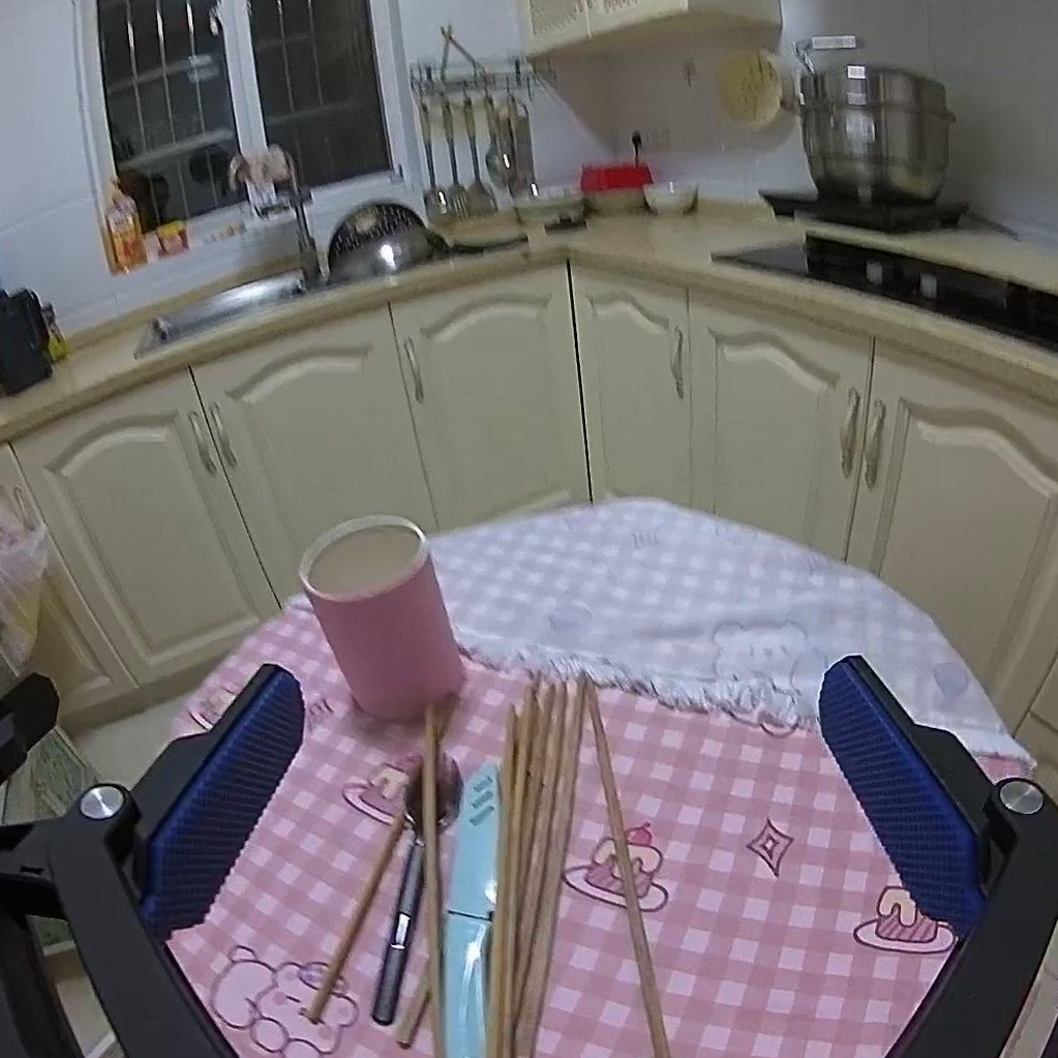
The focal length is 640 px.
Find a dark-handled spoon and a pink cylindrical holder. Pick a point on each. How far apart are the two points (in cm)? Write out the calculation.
Dark-handled spoon: pixel (407, 890), depth ≈ 28.0 cm
Pink cylindrical holder: pixel (379, 616), depth ≈ 34.7 cm
Gap across the image ≈ 14.1 cm
Depth gap = 34.7 - 28.0 = 6.7 cm
Total distance = sqrt(gap across the image^2 + depth gap^2) = sqrt(14.1^2 + 6.7^2) = 15.6 cm
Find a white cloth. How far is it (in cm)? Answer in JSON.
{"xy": [661, 604], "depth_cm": 46.2}
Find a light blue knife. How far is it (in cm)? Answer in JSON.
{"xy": [473, 924], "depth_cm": 25.5}
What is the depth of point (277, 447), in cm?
123.3
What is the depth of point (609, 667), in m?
0.41
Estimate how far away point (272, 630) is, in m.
0.48
